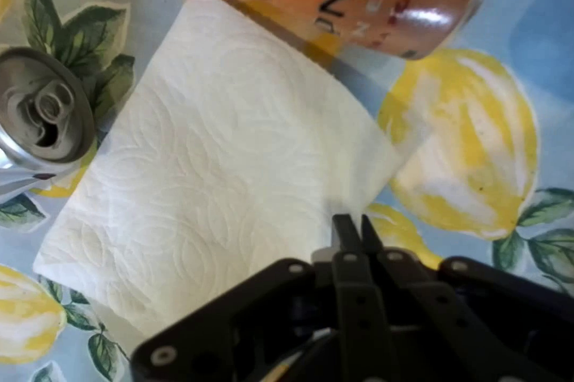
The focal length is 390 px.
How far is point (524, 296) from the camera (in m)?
0.105
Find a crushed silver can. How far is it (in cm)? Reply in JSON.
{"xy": [16, 115], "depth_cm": 16.6}
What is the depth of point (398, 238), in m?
0.192
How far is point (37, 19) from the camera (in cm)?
19.9
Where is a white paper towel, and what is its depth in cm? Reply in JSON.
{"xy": [245, 151], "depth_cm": 18.8}
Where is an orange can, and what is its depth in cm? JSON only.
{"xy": [402, 27], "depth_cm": 12.6}
